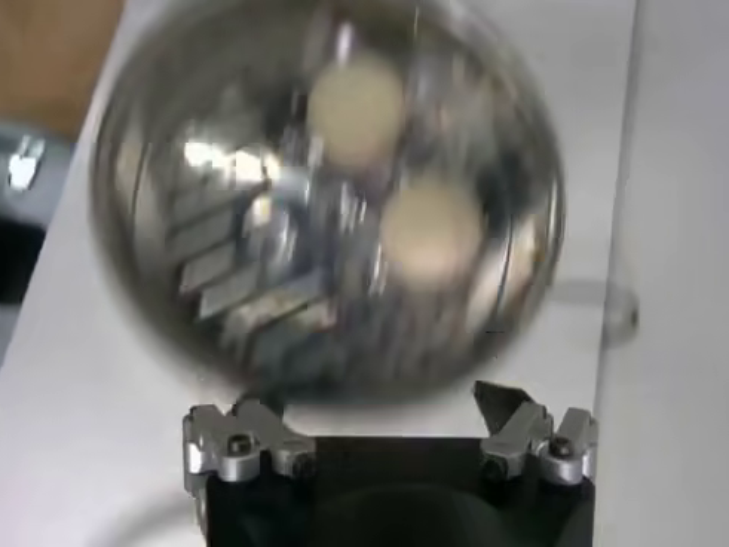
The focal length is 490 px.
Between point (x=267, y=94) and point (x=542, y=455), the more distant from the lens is point (x=267, y=94).
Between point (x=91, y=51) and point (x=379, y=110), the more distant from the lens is point (x=91, y=51).
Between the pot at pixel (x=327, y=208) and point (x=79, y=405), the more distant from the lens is point (x=79, y=405).
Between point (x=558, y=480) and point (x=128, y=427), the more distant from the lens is point (x=128, y=427).
